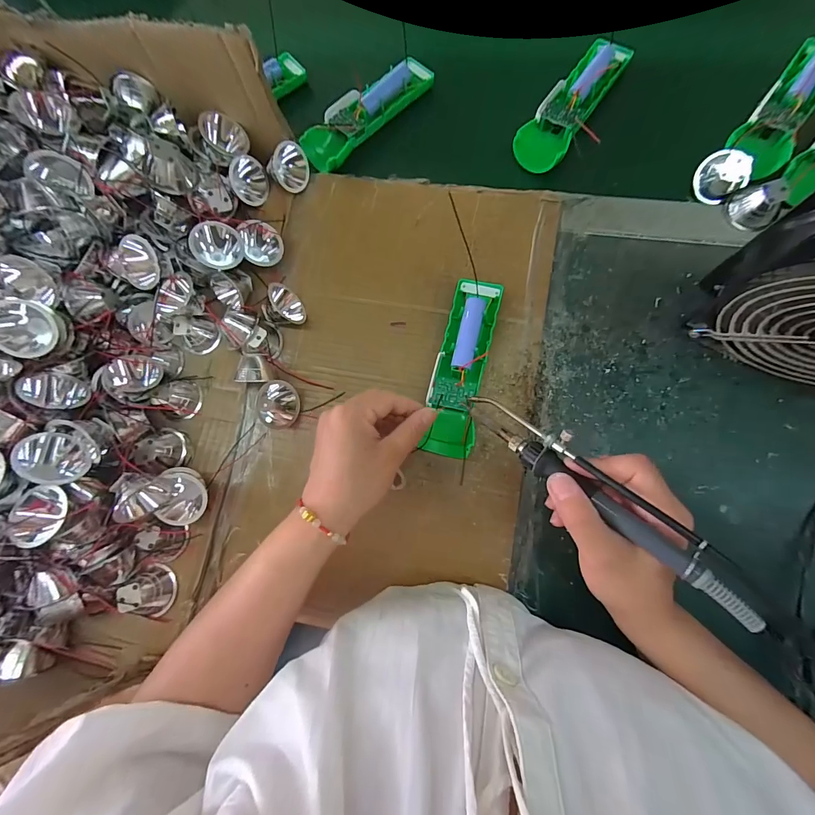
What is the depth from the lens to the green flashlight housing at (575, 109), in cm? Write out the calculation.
Edge pixels: (623, 45), (521, 168)
Physical size parallel to the image plane ≈ 15.6 cm
Size in the image = √((623 − 521)² + (168 − 45)²) = 160 px
Focal length ≈ 380 px
Depth = focal length × physical size ÷ size in the image = 380 × 15.6 ÷ 160 = 37.0 cm
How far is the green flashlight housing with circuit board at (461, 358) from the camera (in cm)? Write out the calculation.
Edge pixels: (476, 281), (443, 456)
Physical size parallel to the image plane ≈ 15.6 cm
Size in the image = √((476 − 443)² + (456 − 281)²) = 178 px
Depth = focal length × physical size ÷ size in the image = 380 × 15.6 ÷ 178 = 33.3 cm
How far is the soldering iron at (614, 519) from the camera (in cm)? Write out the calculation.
Edge pixels: (469, 402), (765, 620)
Physical size parallel to the image plane ≈ 23.2 cm
Size in the image = √((765 − 469)² + (620 − 402)²) = 368 px
Depth = focal length × physical size ÷ size in the image = 380 × 23.2 ÷ 368 = 24.0 cm
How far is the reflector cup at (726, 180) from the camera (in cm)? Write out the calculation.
Edge pixels: (694, 197), (753, 157)
Physical size parallel to the image plane ≈ 6.5 cm
Size in the image = √((753 − 694)² + (197 − 157)²) = 71 px
Depth = focal length × physical size ÷ size in the image = 380 × 6.5 ÷ 71 = 34.8 cm
